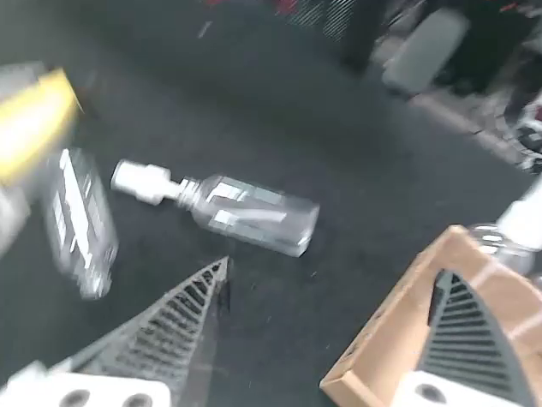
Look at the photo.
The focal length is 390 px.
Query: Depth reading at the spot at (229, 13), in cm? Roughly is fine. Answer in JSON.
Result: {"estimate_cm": 43}
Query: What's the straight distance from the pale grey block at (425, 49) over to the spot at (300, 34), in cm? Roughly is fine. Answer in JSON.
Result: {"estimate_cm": 15}
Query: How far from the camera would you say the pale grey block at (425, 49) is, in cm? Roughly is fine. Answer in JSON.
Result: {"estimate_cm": 45}
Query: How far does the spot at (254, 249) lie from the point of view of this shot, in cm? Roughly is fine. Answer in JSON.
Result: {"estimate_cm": 31}
